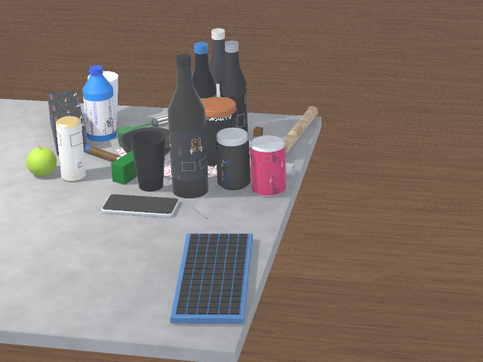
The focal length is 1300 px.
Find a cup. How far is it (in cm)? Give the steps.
Pixel: (149, 159)
Edge pixels: (147, 130), (147, 191)
Size in pixels = 191 - 130 = 61 px
True size ≈ 12.7 cm
Depth = focal length * true size / size in pixels = 1300 * 12.7 / 61 = 270.7 cm
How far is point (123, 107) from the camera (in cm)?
313.8
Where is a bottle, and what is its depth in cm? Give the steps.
Pixel: (187, 136)
Edge pixels: (183, 53), (190, 197)
Size in pixels = sqrt((190 - 183)^2 + (197 - 53)^2) = 144 px
True size ≈ 30.6 cm
Depth = focal length * true size / size in pixels = 1300 * 30.6 / 144 = 276.2 cm
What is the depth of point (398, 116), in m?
5.06
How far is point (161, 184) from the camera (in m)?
2.74
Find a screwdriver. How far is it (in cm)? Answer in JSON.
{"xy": [156, 122], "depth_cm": 302.0}
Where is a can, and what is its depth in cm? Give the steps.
Pixel: (268, 166)
Edge pixels: (267, 136), (267, 196)
Size in pixels = 196 - 136 = 60 px
True size ≈ 12.5 cm
Depth = focal length * true size / size in pixels = 1300 * 12.5 / 60 = 270.8 cm
